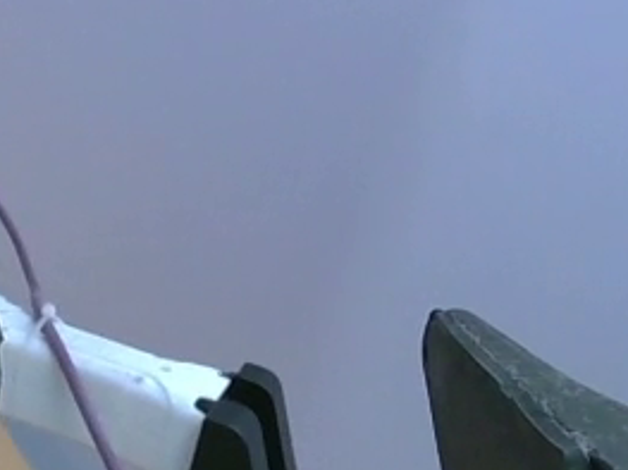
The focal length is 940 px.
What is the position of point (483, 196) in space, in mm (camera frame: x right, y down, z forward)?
(145, -33, 821)

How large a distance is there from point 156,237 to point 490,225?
12.52 inches

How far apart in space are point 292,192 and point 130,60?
0.685 ft

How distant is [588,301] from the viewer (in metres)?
0.804

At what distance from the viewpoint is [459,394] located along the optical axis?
0.131 metres

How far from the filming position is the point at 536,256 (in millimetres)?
812

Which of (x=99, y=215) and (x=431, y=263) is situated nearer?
(x=431, y=263)

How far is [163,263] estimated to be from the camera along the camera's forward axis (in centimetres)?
90.7

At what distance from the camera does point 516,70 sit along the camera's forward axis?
0.806m

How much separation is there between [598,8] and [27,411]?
557 millimetres

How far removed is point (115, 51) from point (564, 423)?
862mm

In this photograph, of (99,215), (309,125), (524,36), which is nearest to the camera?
(524,36)

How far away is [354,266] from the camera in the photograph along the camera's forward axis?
0.855 metres

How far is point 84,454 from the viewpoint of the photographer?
0.934m

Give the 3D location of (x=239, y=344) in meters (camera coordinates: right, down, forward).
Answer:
(-0.071, 0.104, 0.890)

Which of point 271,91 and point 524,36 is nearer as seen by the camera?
point 524,36

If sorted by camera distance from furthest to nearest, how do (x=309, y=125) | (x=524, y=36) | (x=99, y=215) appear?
(x=99, y=215)
(x=309, y=125)
(x=524, y=36)

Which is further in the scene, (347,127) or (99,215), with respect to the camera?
(99,215)

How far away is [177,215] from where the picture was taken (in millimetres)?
900

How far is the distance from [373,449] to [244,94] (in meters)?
0.349

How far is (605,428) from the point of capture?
95 millimetres

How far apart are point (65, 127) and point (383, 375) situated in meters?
0.397

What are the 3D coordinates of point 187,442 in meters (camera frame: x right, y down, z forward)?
(-0.068, 0.110, 0.495)
